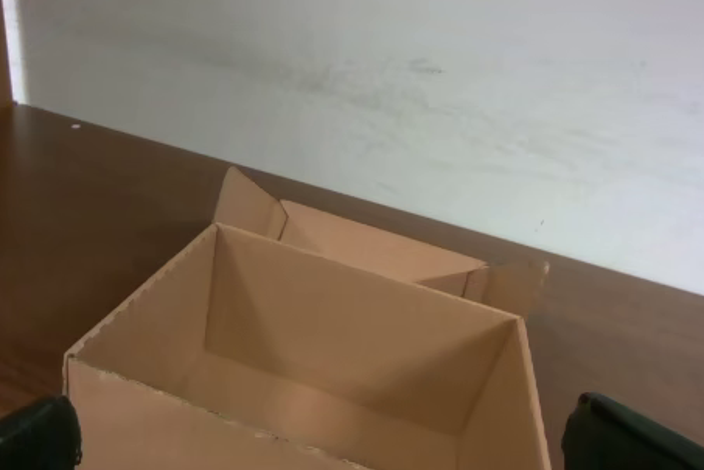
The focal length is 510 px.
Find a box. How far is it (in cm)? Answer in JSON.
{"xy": [296, 386], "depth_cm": 33.8}
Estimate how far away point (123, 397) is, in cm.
19.2
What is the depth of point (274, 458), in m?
0.185
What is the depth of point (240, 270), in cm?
31.3
